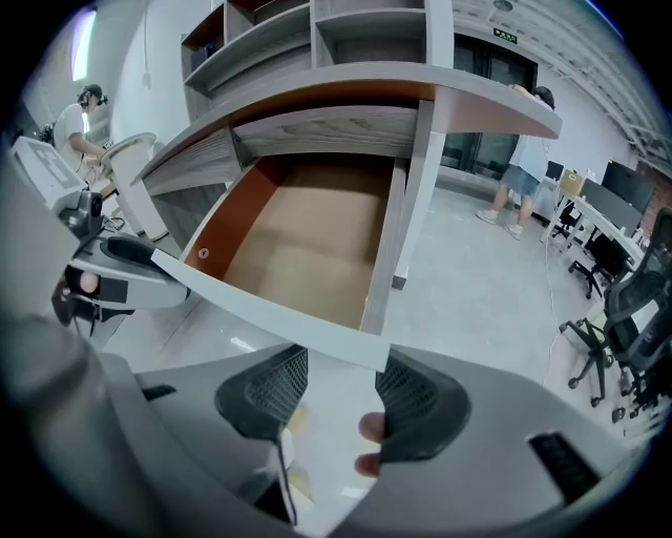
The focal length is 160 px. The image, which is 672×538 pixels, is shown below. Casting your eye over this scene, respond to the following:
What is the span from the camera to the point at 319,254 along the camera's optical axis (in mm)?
163

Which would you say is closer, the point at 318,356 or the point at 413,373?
the point at 413,373

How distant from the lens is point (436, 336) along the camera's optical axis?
618 millimetres

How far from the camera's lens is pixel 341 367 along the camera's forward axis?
55.5cm

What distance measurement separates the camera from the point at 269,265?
0.547 ft

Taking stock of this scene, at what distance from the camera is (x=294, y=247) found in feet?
0.561

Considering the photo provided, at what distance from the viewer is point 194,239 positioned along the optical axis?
0.417ft

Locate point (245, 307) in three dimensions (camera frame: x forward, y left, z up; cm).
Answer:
(6.6, 4.4, -1.8)

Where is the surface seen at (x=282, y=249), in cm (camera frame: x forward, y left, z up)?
(17.2, 6.3, 2.1)

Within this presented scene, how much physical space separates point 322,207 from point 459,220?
5.841 feet

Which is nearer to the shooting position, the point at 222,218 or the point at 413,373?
the point at 413,373

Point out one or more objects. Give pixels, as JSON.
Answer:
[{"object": "person", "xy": [520, 173]}, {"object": "desk", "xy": [345, 32]}]

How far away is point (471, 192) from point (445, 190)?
1.656 feet

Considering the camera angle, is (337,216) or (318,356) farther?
(318,356)

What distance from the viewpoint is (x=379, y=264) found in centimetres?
9.0

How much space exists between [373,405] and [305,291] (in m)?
0.573

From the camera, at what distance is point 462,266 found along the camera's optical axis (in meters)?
0.914

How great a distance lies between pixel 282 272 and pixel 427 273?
3.052 ft
